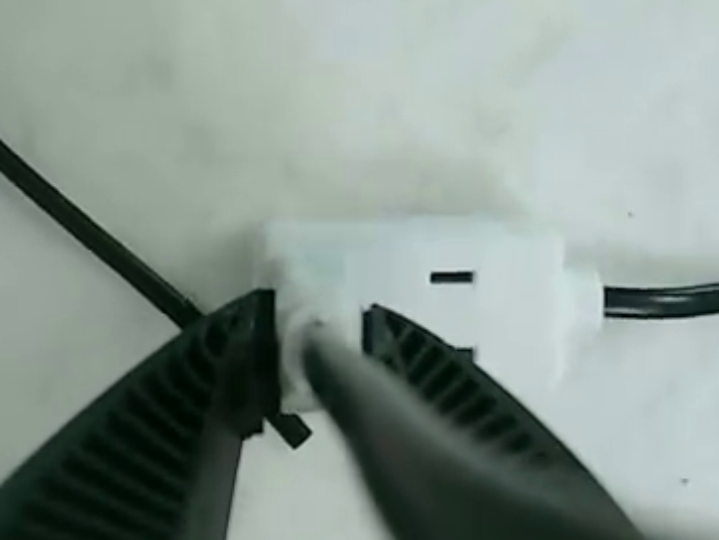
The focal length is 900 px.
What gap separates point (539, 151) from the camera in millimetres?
159

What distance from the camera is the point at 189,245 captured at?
15.8 centimetres

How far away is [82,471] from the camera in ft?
0.318

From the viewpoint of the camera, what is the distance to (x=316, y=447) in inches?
6.38

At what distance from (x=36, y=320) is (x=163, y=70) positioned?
0.161ft

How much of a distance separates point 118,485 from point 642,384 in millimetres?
101

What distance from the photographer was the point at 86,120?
155 millimetres

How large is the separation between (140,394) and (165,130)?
62mm

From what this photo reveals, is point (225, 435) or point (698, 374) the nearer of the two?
point (225, 435)

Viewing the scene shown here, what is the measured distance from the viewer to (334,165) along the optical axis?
0.518 ft

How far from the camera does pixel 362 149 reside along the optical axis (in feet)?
0.518

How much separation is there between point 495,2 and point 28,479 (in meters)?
0.110

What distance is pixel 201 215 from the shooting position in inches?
6.20

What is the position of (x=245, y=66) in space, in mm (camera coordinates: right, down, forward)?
(-20, -36, 156)

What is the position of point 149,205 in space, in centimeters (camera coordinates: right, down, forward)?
(-3.7, -1.1, 15.7)

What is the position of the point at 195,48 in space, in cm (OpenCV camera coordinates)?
(-2.9, -3.9, 15.5)

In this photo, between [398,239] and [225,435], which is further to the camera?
[398,239]

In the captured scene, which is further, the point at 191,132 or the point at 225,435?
the point at 191,132

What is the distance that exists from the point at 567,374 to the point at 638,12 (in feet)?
0.213

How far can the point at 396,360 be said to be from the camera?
0.401 feet

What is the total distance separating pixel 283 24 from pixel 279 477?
0.262ft
